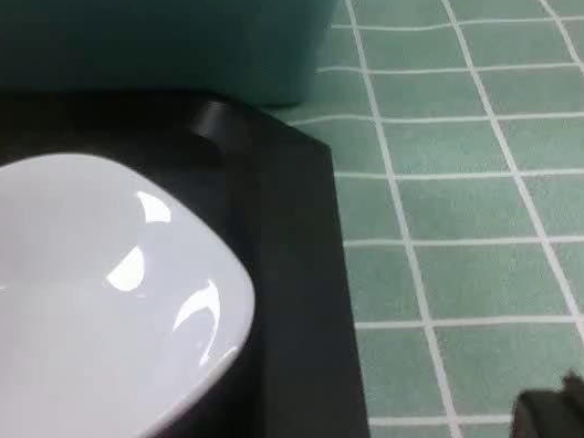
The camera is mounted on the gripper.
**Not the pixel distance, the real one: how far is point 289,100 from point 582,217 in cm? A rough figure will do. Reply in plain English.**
The direct distance between point 289,100 and point 582,217 works out to 13 centimetres.

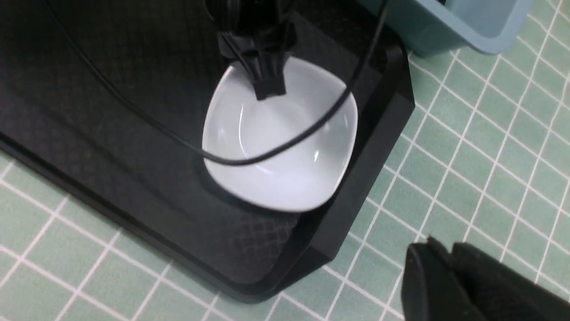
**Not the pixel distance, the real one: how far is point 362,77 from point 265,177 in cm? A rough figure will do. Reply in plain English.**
The direct distance between point 362,77 and point 265,177 works out to 16 centimetres.

